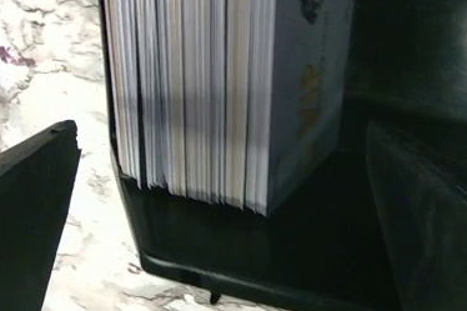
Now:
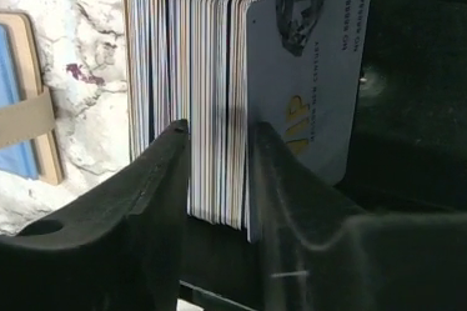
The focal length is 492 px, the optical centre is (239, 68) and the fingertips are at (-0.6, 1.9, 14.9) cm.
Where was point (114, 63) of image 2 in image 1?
[43, 42]
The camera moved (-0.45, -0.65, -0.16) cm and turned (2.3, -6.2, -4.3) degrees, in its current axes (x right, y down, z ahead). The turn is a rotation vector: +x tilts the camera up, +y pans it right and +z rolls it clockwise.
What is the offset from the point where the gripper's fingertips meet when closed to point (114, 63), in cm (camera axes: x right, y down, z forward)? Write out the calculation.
In image 1: (43, 42)
Lens distortion: small
Corrected for the turn = (43, 42) rotated by (-2.3, 6.2, 4.3) degrees = (104, 50)
Parallax in y = 50 - 63 = -13 px
Pixels from centre = 50 - 68 = -18 px
Depth = (focal length * move down - pixels from centre * move ahead) / parallax = (492 * (-0.65) - (-18) * (-0.16)) / (-13) = (-319.8 - 2.88) / (-13) = -322.68 / (-13) = 24.8 cm
Right of the camera = (x - centre x) * depth / focal length = (114 - 239) * 24.8 / 492 = -6.3 cm
Down from the camera = (y - centre y) * depth / focal length = (63 - 68) * 24.8 / 492 = -0.3 cm
Offset = (right, down, depth) - fingertips = (-6.3, -0.3, 24.8) - (-0.6, 1.9, 14.9) = (-5.7, -2.2, 9.9) cm
Between the fingers? no
